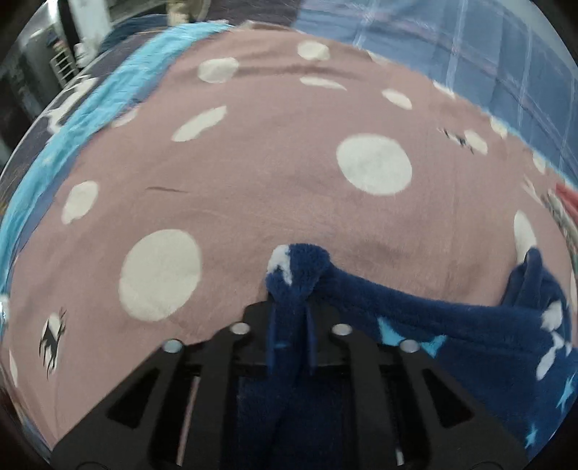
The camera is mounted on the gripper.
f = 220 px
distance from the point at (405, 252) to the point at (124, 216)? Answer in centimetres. 23.1
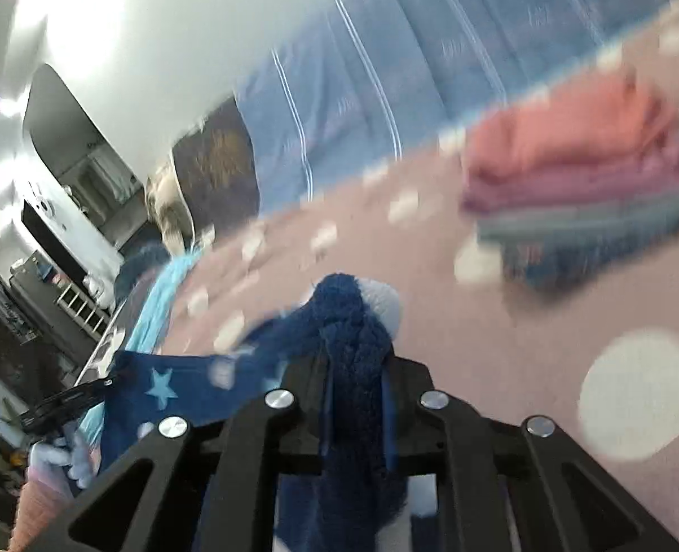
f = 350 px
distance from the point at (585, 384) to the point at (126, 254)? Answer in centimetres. 361.0
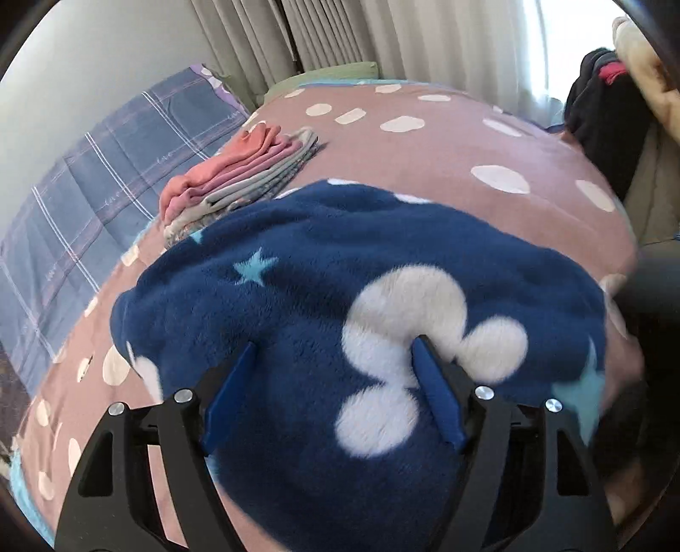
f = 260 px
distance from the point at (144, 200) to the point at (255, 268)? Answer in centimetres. 89.5
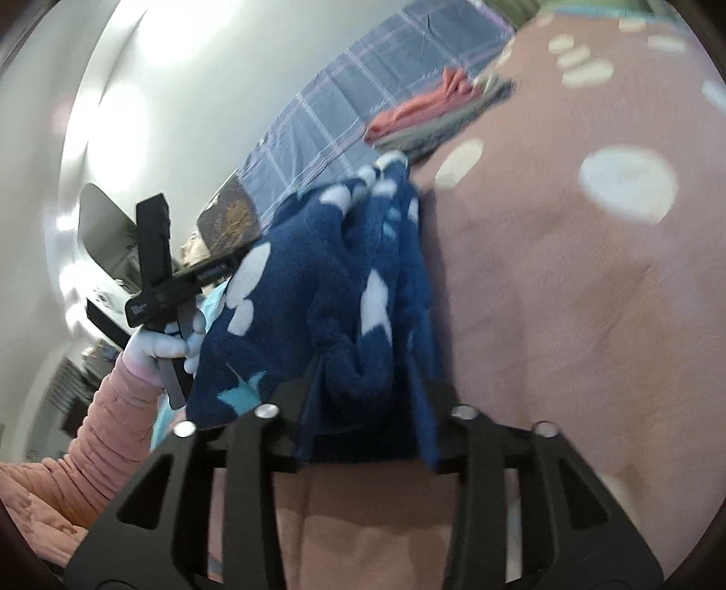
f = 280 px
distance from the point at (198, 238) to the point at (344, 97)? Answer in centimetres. 125.3
